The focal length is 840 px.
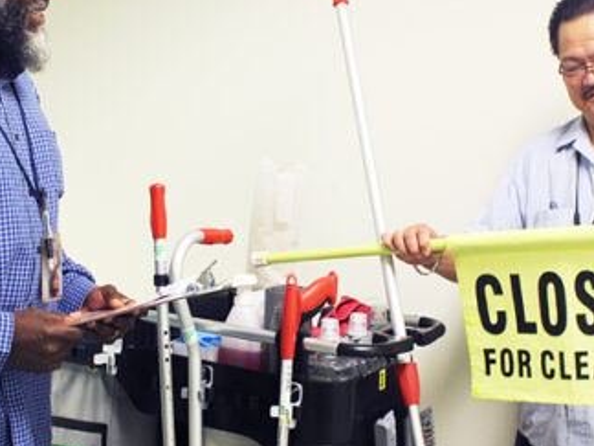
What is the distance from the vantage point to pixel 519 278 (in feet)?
4.69

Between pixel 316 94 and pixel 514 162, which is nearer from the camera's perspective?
pixel 514 162

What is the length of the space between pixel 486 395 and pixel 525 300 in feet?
0.61

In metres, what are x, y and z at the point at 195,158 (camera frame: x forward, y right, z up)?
(2.49, -0.30, 0.19)

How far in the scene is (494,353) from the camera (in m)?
1.46

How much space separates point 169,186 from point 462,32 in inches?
38.2

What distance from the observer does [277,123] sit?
236 centimetres

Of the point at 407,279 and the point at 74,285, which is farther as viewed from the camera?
the point at 407,279

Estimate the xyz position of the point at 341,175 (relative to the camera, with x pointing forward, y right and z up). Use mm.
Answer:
(2288, 123, 129)

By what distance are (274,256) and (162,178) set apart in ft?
3.08

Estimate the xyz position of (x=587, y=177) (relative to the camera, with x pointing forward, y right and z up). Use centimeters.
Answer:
(180, 63, 10)

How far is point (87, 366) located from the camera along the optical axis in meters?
1.91

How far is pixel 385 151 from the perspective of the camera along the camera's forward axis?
7.32 feet

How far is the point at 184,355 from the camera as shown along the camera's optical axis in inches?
72.6

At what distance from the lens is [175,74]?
2.51 m

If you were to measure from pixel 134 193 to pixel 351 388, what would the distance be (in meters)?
1.21

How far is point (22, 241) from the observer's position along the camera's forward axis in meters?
1.48

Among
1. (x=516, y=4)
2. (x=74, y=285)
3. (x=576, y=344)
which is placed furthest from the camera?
(x=516, y=4)

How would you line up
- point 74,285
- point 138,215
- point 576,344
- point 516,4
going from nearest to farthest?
point 576,344 < point 74,285 < point 516,4 < point 138,215

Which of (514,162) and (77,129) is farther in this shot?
(77,129)

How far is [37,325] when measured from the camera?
1.37 meters

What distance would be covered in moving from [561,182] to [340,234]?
0.67 meters

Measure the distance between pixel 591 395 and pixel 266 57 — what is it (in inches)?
54.0
